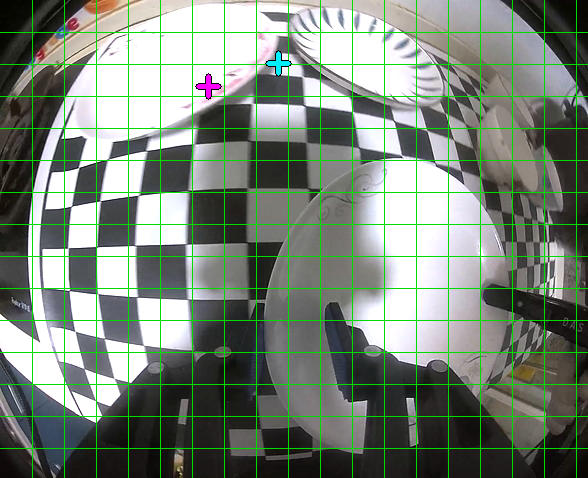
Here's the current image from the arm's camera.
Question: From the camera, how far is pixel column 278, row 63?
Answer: about 17.9 cm

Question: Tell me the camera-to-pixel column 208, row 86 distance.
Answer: about 16.1 cm

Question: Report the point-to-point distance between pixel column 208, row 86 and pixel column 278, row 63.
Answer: about 8.0 cm

